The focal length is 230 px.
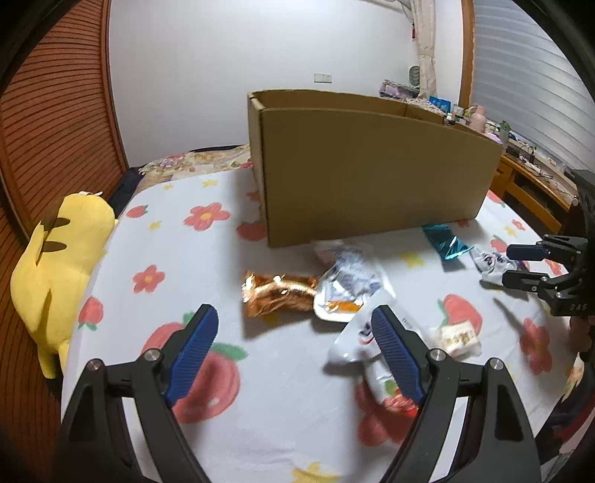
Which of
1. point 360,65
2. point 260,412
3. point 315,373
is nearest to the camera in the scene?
point 260,412

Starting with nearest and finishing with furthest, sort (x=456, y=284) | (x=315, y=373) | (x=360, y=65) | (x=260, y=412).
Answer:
(x=260, y=412)
(x=315, y=373)
(x=456, y=284)
(x=360, y=65)

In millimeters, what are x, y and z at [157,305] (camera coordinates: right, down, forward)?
(-113, 48, 157)

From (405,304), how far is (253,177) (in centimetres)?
26.9

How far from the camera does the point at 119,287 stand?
0.542 feet

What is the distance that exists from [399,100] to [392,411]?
2.272 m

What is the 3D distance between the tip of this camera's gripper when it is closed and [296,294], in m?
0.021

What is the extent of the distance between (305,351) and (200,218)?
18.8 cm

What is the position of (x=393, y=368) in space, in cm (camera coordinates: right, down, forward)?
(4.1, 5.1, 8.0)

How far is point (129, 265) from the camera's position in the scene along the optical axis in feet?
0.610

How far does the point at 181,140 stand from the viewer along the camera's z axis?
1.692 metres

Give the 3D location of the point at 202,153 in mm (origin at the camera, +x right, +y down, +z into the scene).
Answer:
(-520, -518, 1131)

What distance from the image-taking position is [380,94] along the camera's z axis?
1.826 metres

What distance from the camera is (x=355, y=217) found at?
0.206 m

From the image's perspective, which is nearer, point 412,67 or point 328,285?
point 328,285

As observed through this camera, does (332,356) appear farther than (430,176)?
No

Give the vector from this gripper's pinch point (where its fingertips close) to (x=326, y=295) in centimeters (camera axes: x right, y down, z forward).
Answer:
(2.2, 0.0, 2.7)

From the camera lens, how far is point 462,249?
0.629 feet

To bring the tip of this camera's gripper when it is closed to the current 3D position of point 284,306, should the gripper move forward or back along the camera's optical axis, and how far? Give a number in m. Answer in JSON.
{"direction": "forward", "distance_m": 0.019}

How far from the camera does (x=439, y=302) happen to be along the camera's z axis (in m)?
0.164

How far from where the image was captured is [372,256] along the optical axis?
0.203 meters

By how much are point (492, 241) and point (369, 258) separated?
20.4 centimetres

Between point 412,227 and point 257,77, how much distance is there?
76.72 inches

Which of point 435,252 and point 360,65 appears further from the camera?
point 360,65

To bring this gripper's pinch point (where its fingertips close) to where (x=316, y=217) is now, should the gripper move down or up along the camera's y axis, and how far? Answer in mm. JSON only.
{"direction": "up", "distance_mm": 60}

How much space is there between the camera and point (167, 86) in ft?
4.333

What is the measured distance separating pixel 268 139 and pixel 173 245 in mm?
147
